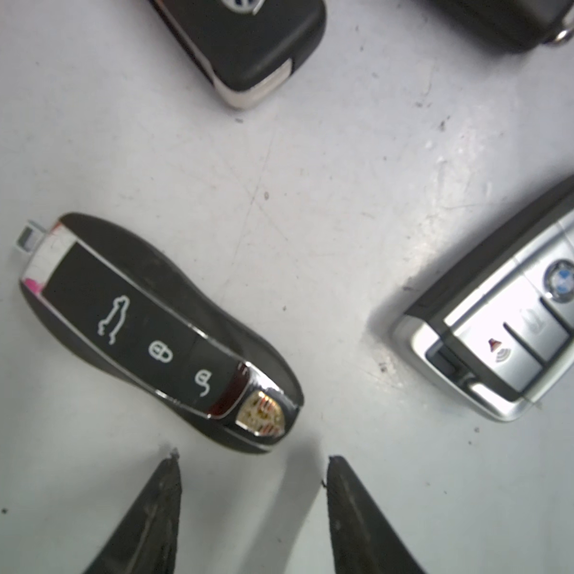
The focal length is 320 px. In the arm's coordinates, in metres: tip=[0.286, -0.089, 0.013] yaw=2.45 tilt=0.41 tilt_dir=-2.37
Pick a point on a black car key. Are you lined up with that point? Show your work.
Black car key: pixel (248, 42)
Where the gripper would land: (246, 463)
Gap right in the picture ≈ 0.000 m
Gap up in the picture ≈ 0.105 m
Picture right, in the arm's axes = (cos(yaw), sin(yaw)) = (cos(2.45), sin(2.45)) = (-0.770, 0.638)
Picture up, in the arm's axes = (-sin(yaw), cos(yaw)) = (-0.638, -0.770)
Move = gap right × picture right + gap up × picture up = 0.000 × (-0.770, 0.638) + 0.105 × (-0.638, -0.770) = (-0.067, -0.081) m
Goal = tip + move = (0.286, -0.089) + (-0.067, -0.081) = (0.219, -0.170) m
Length of the move = √((-0.067)² + (-0.081)²) = 0.105 m
Lined up (within 0.02 m)? 0.105 ≥ 0.02, so no
